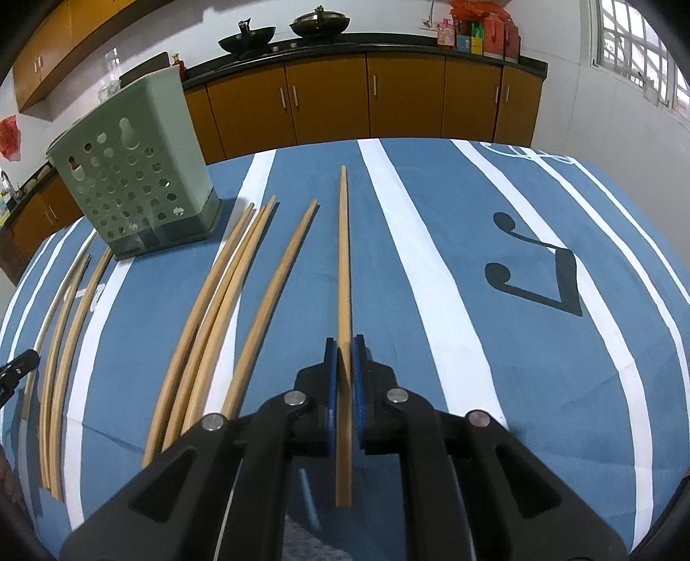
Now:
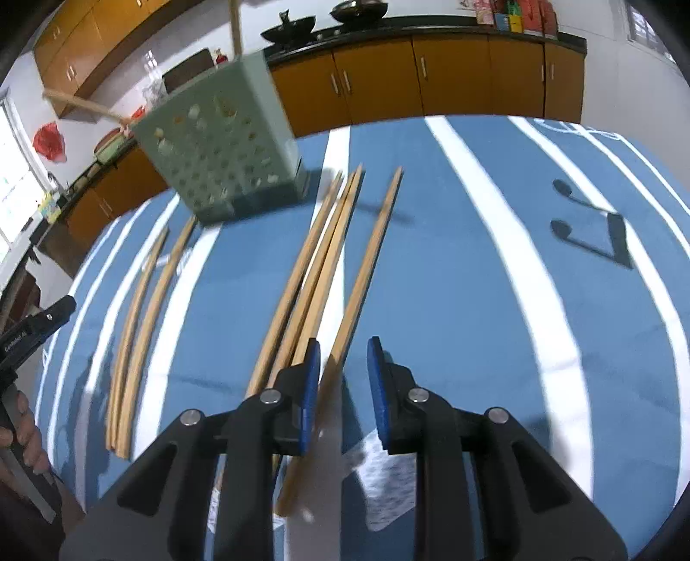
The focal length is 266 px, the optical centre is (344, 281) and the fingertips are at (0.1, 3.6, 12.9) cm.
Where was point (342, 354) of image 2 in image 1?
[234, 413]
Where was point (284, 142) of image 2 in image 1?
[192, 172]
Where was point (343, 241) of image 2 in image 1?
[240, 290]
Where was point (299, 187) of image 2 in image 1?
[206, 222]
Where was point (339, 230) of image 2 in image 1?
[237, 276]
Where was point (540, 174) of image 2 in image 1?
[479, 207]
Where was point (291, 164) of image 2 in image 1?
[196, 197]
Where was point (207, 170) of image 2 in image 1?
[116, 201]
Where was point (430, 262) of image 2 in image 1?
[331, 321]
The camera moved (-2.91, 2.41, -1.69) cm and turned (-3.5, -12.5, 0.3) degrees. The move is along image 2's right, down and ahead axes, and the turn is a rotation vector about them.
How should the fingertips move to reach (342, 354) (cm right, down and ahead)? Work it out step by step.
In image 1: (234, 413)
Lens distortion: too large to triangulate
Depth ≈ 13.6 cm
Right of the camera = (x - centre x) * depth / focal length = (342 - 344) * 13.6 / 266 = -0.1 cm
Down from the camera = (y - centre y) * depth / focal length = (354 - 281) * 13.6 / 266 = 3.7 cm
Offset = (right, down, depth) - fingertips = (-0.1, 3.7, 13.6) - (0.1, 3.6, 12.9) = (-0.2, 0.1, 0.7) cm
Between the fingers? maybe
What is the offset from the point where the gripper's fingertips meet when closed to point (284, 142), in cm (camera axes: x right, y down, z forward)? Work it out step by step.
In image 1: (192, 172)
Lens distortion: too large to triangulate
Depth ≈ 20.0 cm
Right of the camera ≈ -5.0 cm
Down from the camera ≈ -11.8 cm
Offset = (right, down, depth) - fingertips = (-5.0, -11.8, 20.0) - (0.1, 3.6, 12.9) = (-5.1, -15.4, 7.1) cm
Between the fingers? no
